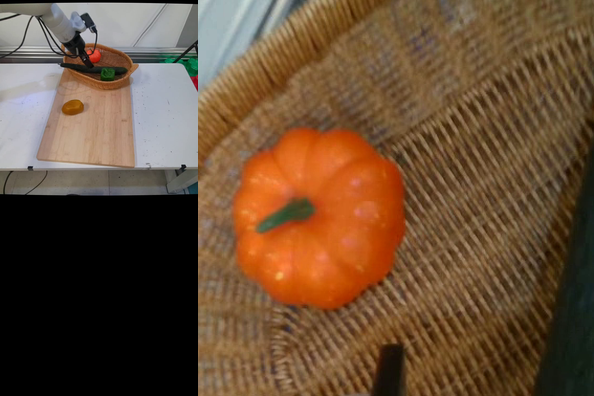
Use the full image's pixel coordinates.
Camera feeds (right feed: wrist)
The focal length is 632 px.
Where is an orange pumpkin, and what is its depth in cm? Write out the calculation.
Location: (321, 217)
Endpoints: (319, 132), (319, 307)
Size in the image = 307 − 132 = 175 px
Actual size ≈ 7.7 cm
Depth = focal length × actual size ÷ size in the image = 632 × 7.7 ÷ 175 = 27.8 cm
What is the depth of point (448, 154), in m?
0.313
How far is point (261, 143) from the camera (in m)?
0.296
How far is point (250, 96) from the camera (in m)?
0.283
